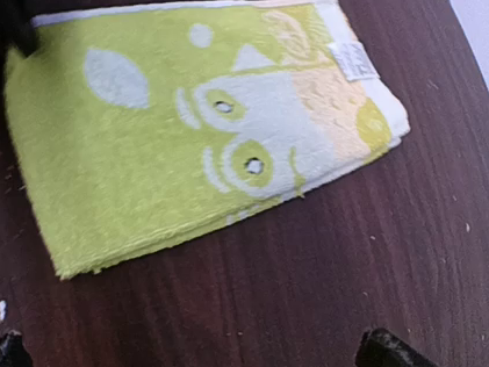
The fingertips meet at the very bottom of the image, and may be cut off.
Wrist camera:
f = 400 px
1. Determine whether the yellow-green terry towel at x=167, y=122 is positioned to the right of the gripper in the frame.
No.
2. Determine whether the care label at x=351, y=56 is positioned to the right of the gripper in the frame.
Yes.
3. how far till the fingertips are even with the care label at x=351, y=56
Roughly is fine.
~22 cm.
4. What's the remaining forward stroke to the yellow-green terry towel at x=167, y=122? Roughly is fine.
~12 cm.
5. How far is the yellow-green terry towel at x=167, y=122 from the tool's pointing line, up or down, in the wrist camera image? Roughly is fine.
2 cm up.
